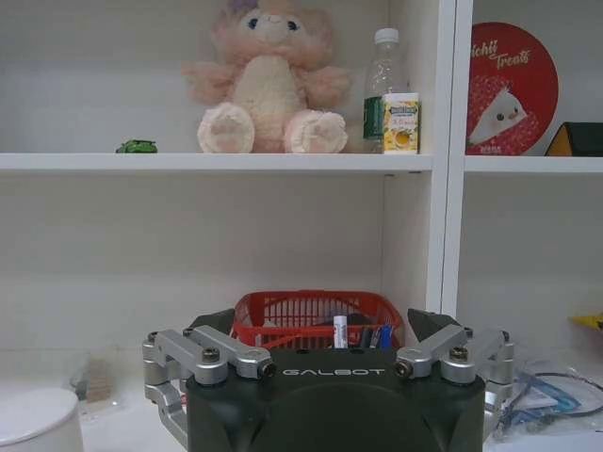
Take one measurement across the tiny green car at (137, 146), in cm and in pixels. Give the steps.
Physical size ≈ 5.2 cm
Edges: (119, 146), (156, 146)
Size in the image = 156 - 119 = 37 px
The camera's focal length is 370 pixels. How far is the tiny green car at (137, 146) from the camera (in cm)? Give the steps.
Depth = focal length × physical size / size in the image = 370 × 5.2 / 37 = 52.0 cm
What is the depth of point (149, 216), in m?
0.674
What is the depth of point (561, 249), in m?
0.696
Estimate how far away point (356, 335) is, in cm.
48.2
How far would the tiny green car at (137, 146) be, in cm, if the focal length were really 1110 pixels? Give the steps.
Depth = focal length × physical size / size in the image = 1110 × 5.2 / 37 = 156.0 cm
